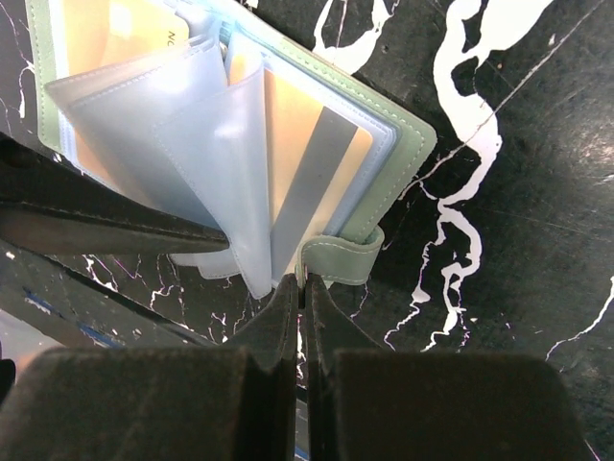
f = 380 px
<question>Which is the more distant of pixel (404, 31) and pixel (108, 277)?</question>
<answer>pixel (108, 277)</answer>
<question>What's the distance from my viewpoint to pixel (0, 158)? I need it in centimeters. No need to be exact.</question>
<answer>10 centimetres</answer>
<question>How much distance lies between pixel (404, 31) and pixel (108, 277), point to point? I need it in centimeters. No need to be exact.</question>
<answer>24 centimetres</answer>
